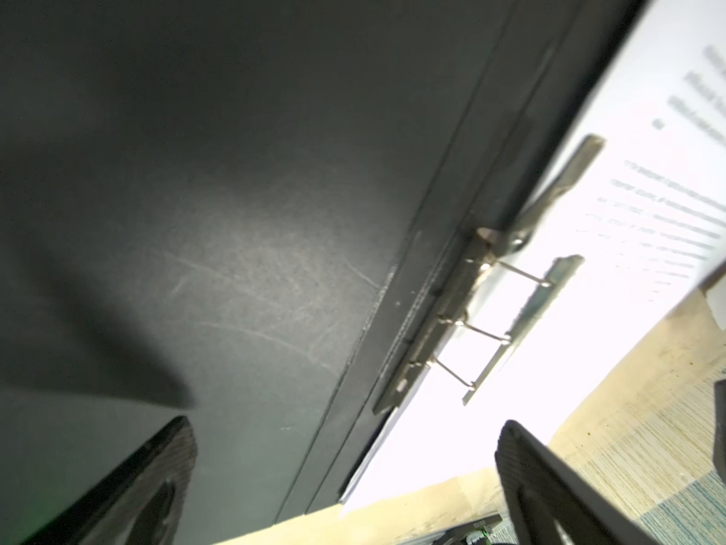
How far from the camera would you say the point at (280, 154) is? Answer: 0.065 meters
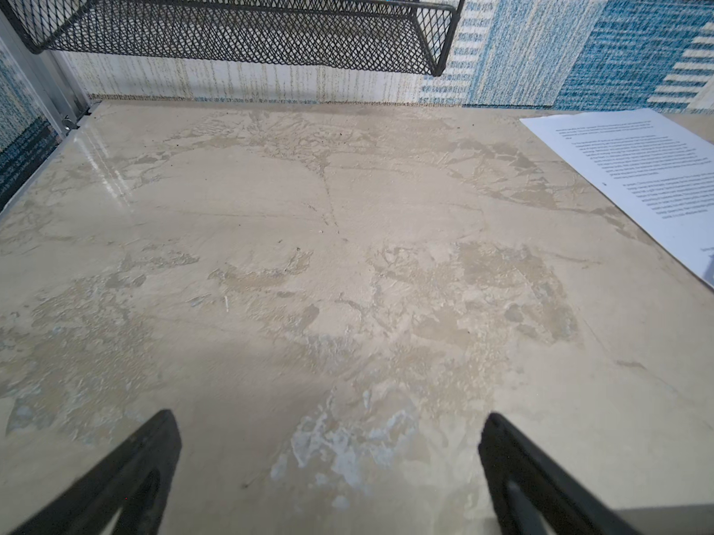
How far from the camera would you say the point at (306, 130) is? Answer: 0.330 meters
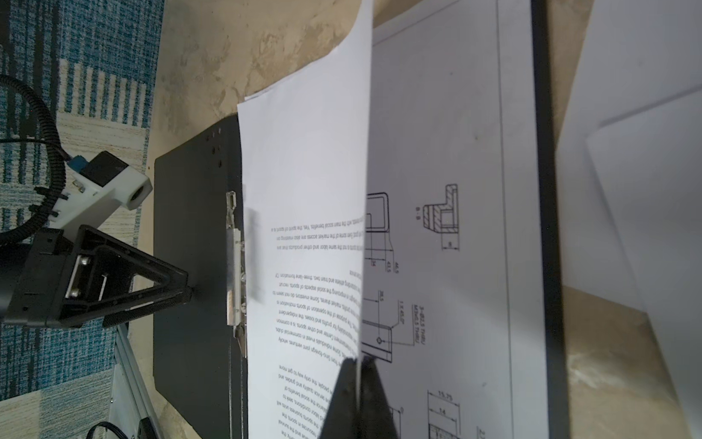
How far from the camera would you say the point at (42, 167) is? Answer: 0.441 meters
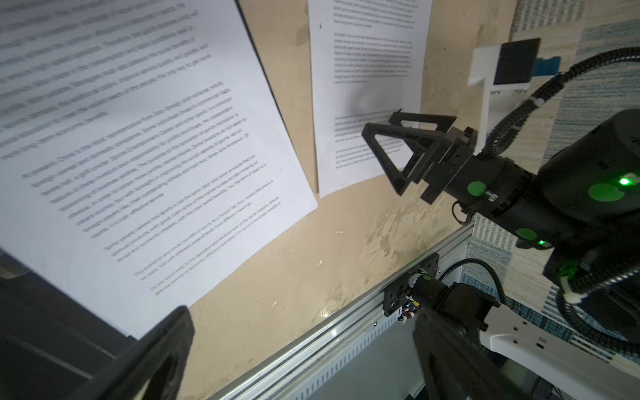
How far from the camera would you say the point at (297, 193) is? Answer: 0.260 meters
